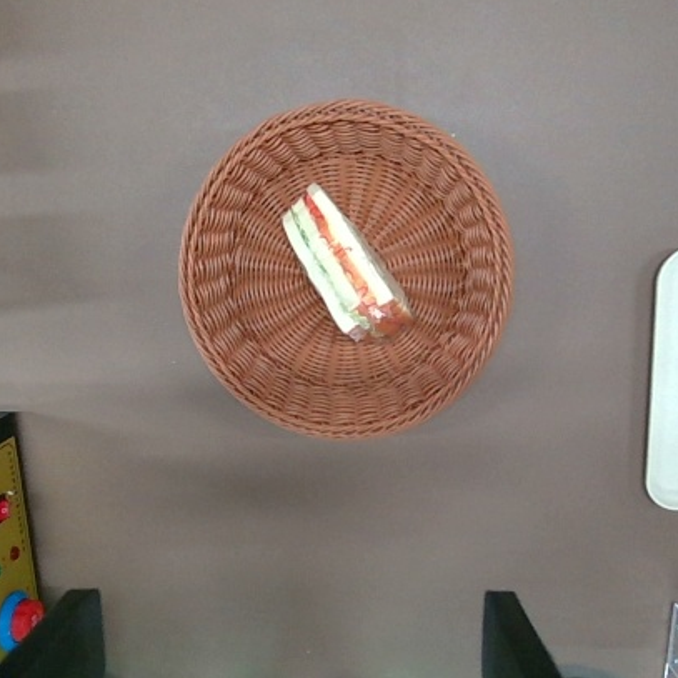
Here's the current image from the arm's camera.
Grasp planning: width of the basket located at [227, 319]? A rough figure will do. approx. 29 centimetres
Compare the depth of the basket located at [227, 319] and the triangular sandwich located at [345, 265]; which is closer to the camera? the triangular sandwich
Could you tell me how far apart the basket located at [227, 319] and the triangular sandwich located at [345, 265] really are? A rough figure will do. approx. 15 centimetres
